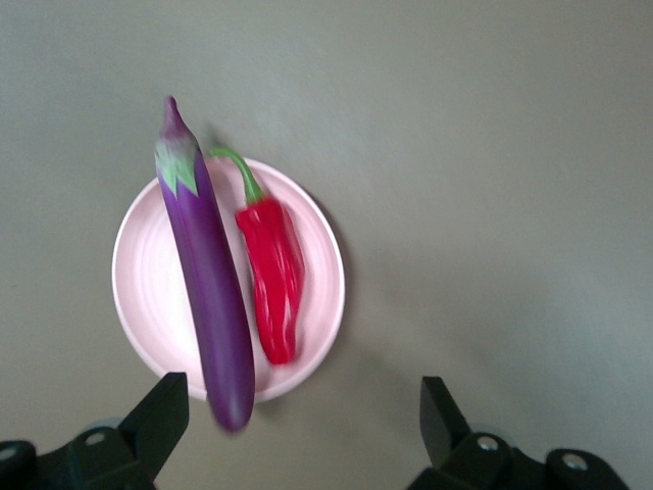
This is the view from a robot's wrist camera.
To grasp the purple eggplant, the gripper must open about 37 millimetres.
Between the pink plate and the red chili pepper, the greater distance from the camera belongs to the pink plate.
Relative to the camera, the purple eggplant sits at a depth of 289 millimetres.
The estimate for the length of the purple eggplant is 252 millimetres.
